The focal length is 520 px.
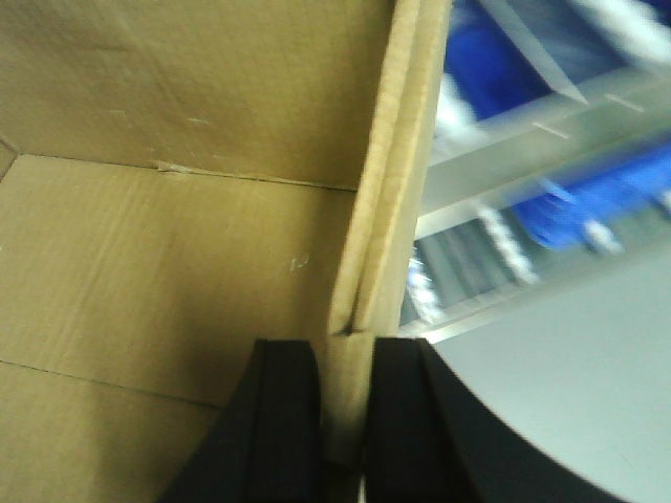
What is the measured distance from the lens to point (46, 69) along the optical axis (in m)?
0.29

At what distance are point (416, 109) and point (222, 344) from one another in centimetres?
22.6

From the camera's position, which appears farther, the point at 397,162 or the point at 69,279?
the point at 69,279

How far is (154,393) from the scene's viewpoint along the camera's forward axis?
0.30 metres

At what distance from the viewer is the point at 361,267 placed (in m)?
0.11

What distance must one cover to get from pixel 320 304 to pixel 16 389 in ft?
0.62

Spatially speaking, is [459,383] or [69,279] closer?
[459,383]

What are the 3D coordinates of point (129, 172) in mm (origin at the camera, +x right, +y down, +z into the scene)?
(-144, -42, 362)

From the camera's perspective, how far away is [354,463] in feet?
0.32

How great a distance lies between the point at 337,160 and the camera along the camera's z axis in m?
0.32

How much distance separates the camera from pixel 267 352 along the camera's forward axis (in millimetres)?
103

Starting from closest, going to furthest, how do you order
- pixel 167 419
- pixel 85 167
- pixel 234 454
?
pixel 234 454
pixel 167 419
pixel 85 167

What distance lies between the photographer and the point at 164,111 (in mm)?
305

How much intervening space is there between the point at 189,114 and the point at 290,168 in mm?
67

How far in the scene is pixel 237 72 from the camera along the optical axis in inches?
10.14

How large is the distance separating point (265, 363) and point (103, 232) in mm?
293

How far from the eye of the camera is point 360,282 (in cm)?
10.6

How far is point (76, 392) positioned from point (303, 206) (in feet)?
0.57

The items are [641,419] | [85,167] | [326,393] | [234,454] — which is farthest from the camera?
[641,419]

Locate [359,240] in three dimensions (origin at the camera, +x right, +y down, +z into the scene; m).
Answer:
(0.005, 0.002, 0.109)

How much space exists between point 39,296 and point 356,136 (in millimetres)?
228

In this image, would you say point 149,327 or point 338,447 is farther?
point 149,327

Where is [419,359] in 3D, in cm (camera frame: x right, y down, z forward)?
(1.6, 2.4, 9.8)
